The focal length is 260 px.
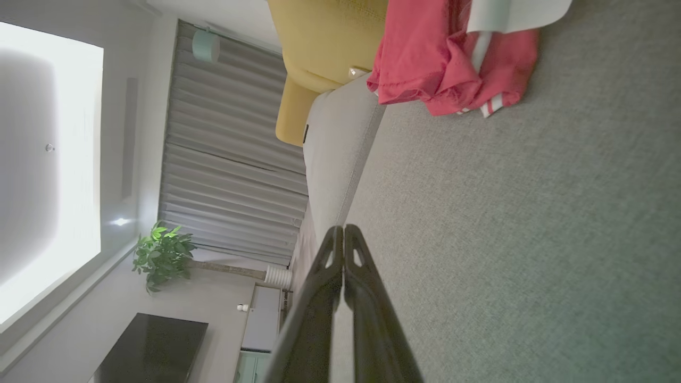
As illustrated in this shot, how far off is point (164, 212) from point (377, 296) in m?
4.605

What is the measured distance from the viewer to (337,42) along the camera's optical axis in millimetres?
673

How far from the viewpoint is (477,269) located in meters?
0.157

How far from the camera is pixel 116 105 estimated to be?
2825 mm

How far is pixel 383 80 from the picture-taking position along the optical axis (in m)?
0.233

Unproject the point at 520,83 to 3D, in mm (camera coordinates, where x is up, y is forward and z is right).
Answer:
(73, 146, 102)

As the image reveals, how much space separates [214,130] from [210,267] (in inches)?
74.22

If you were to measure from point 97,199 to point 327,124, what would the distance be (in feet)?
10.033

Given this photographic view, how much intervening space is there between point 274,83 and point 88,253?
295.7 centimetres

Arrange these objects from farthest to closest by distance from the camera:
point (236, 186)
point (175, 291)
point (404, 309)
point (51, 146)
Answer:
point (236, 186) → point (175, 291) → point (51, 146) → point (404, 309)

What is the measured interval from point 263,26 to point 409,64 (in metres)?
2.535

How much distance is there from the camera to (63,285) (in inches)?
99.87

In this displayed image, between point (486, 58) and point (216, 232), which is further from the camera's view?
point (216, 232)

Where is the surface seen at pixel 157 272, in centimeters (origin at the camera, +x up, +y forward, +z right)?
(-73.9, 316.1, -224.9)

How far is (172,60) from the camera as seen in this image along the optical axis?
10.398 ft

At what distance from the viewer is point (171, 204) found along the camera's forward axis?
150.48 inches

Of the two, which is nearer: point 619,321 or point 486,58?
point 619,321

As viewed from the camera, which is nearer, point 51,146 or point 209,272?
point 51,146

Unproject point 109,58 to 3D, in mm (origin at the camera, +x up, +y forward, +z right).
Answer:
(1567, 2542, -2352)

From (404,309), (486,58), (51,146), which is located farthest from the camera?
(51,146)

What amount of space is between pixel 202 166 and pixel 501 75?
163.39 inches

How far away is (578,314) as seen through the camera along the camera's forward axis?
4.22 inches

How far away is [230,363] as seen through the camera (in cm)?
254.4
